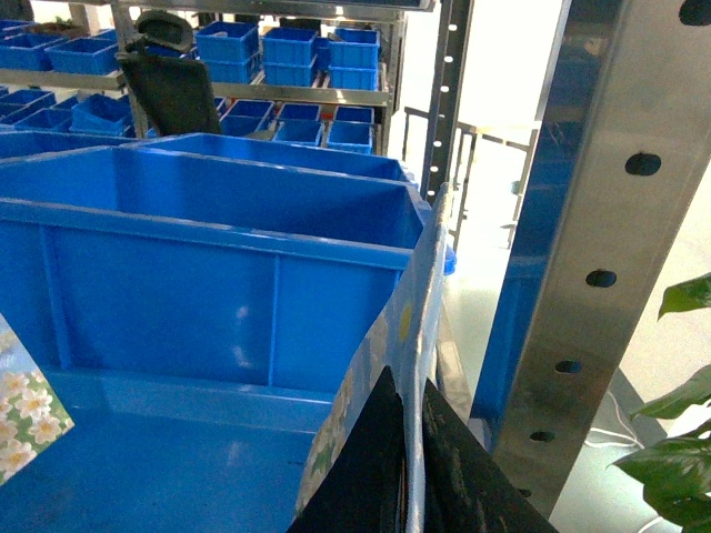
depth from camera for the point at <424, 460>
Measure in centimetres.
7.7

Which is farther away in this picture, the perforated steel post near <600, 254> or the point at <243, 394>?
point at <243, 394>

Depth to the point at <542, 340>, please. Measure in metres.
0.203

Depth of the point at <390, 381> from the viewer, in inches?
3.5

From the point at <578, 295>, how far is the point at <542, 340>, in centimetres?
2.9

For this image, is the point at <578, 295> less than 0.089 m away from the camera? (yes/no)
no

